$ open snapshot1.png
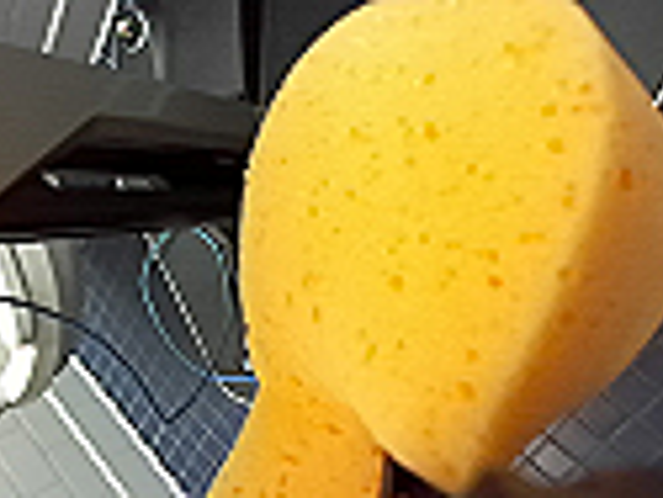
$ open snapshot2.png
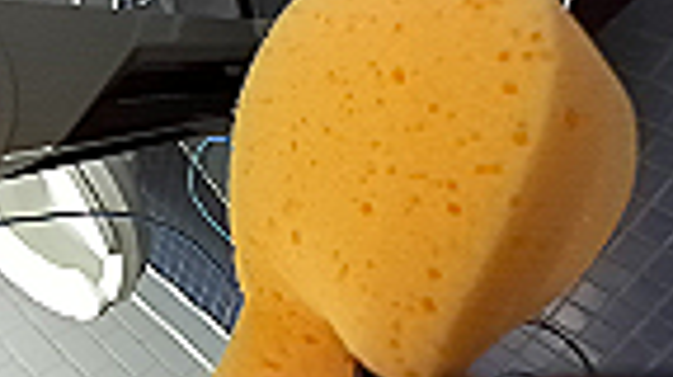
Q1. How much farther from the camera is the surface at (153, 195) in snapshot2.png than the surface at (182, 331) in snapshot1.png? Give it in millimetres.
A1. 623

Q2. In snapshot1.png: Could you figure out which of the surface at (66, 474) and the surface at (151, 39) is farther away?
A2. surface at (66, 474)

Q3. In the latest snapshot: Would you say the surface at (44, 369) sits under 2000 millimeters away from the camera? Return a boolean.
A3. True

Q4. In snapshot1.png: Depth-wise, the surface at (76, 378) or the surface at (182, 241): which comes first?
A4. surface at (182, 241)

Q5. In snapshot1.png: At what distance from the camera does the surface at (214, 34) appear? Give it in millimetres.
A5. 577

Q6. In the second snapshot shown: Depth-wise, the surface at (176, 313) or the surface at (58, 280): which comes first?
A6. surface at (58, 280)

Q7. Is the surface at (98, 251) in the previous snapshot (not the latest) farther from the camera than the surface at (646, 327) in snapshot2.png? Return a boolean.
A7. True

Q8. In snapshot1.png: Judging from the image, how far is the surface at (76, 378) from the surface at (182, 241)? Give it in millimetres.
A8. 870

